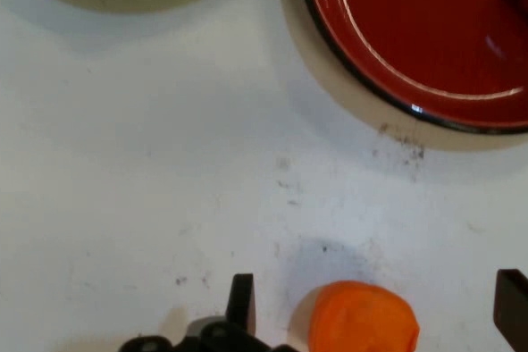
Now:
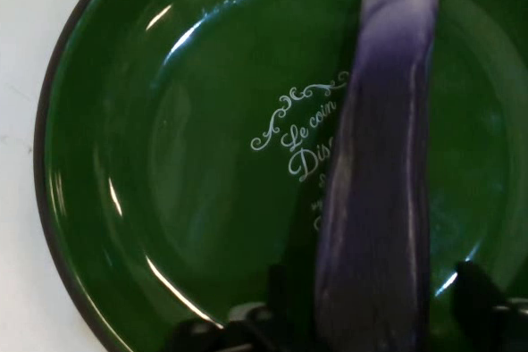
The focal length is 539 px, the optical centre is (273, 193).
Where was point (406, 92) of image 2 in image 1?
out of view
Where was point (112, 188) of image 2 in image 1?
out of view
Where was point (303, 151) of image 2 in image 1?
out of view
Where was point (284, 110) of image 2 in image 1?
out of view
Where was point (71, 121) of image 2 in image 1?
out of view
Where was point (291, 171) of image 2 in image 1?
out of view
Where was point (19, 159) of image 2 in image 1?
out of view
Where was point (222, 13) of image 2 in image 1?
out of view
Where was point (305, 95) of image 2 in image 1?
out of view
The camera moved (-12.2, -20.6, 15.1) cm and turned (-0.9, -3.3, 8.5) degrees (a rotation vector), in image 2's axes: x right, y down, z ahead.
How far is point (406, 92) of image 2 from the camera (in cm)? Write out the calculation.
Match in image 1: out of view, so can't triangulate
Depth ≈ 19.8 cm
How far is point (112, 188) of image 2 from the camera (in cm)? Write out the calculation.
Match in image 1: out of view, so can't triangulate
Depth ≈ 22.4 cm
